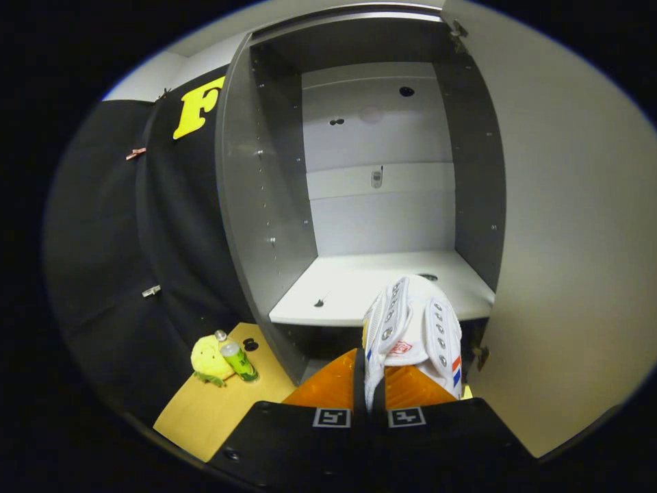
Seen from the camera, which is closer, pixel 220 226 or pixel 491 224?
pixel 491 224

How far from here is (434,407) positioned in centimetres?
5.6

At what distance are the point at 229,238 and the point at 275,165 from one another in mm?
185

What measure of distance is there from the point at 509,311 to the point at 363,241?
39.6 centimetres

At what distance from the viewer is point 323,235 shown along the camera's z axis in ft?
1.870

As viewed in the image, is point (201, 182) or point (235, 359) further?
point (201, 182)

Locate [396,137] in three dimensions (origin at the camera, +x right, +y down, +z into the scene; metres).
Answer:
(0.143, -0.291, 0.442)

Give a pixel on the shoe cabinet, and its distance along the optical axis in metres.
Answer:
(255,205), 0.315 metres

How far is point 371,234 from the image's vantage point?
540mm

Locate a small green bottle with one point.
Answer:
[238, 359]

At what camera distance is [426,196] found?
1.548ft

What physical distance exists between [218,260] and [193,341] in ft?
1.622

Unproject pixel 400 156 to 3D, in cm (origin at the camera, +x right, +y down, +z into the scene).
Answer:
(15.5, -23.9, 45.6)

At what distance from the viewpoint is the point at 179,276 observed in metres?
0.766

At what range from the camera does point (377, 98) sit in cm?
41.3

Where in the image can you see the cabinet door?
(584, 239)

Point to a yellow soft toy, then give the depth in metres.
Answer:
(209, 359), 0.469 metres

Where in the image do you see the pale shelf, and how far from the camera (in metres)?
(351,287), 0.372 metres

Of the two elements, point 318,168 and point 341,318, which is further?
point 318,168

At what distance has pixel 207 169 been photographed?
649mm

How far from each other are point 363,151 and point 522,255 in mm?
422

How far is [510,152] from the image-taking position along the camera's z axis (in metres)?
0.163
